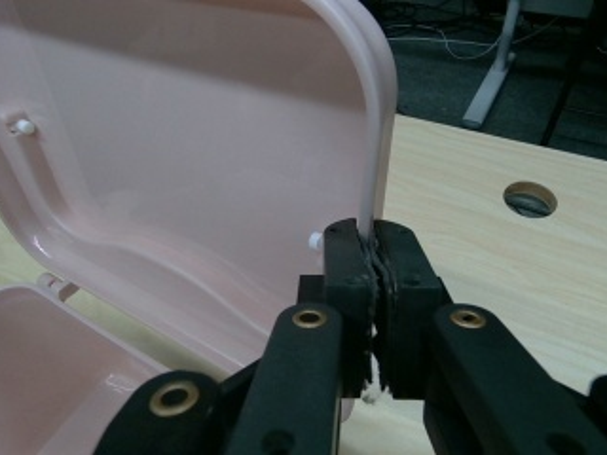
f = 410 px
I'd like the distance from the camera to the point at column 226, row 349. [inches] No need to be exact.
8 in.
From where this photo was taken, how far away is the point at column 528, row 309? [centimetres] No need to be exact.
32 cm.
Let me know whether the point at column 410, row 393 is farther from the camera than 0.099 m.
No.
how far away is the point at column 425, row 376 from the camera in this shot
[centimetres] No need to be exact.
8 cm.
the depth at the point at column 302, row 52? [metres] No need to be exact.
0.11 m.
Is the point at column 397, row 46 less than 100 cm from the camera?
No.
